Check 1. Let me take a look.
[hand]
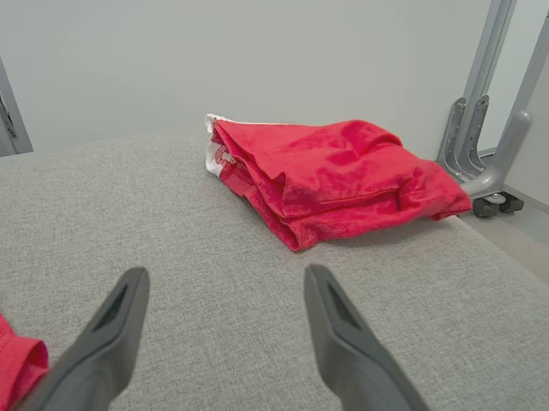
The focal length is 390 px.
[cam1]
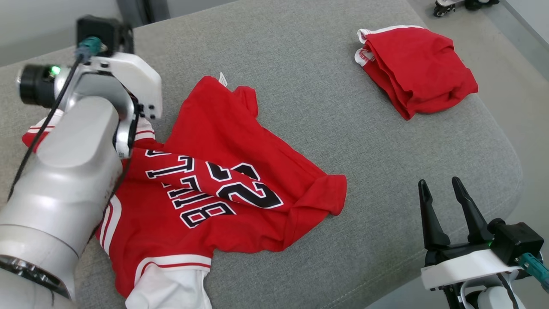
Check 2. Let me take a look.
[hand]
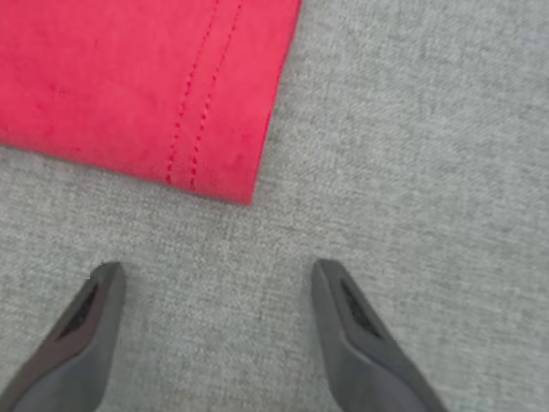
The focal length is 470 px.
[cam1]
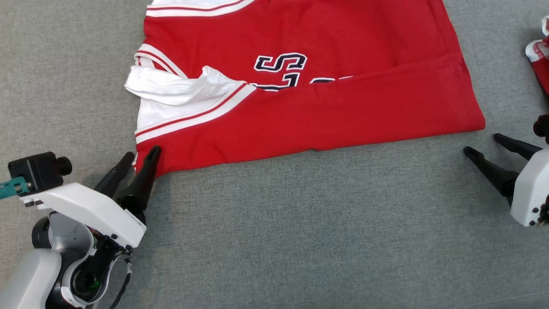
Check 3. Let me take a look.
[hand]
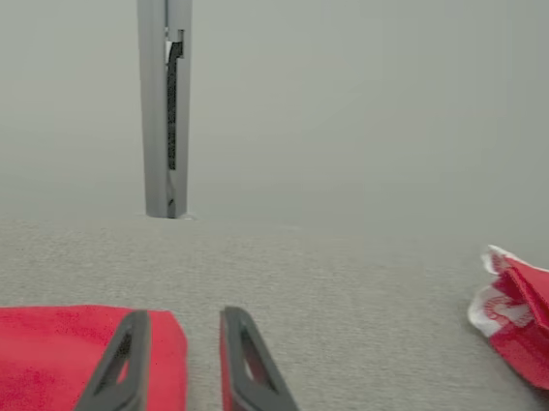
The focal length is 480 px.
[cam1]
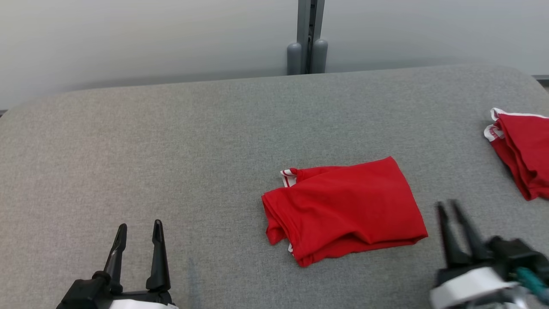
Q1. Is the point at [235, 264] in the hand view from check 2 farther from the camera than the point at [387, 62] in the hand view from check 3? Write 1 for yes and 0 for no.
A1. 0

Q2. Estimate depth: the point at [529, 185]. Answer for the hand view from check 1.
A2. 982 millimeters

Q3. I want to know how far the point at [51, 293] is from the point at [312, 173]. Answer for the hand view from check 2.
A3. 61 millimeters

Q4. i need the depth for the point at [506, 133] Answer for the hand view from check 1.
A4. 969 millimeters

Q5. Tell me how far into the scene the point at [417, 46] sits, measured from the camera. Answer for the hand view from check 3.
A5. 600 millimeters

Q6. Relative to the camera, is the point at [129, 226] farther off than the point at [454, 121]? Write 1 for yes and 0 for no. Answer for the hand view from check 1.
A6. 0

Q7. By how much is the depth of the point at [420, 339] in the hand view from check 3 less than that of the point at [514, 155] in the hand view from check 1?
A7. 664 millimeters

